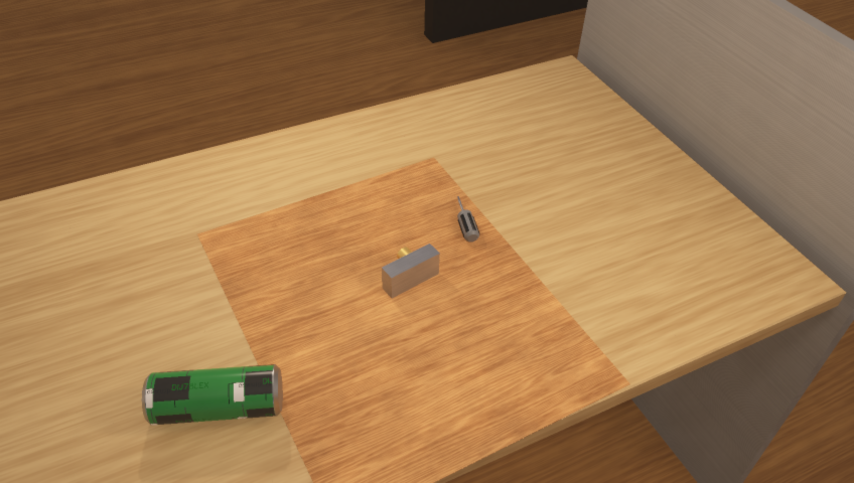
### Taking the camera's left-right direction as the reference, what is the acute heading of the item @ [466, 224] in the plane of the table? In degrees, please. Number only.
78

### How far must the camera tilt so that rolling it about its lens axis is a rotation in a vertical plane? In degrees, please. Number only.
45

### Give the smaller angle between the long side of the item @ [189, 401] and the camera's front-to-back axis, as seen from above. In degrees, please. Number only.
83

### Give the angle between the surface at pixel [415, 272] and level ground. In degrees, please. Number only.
89

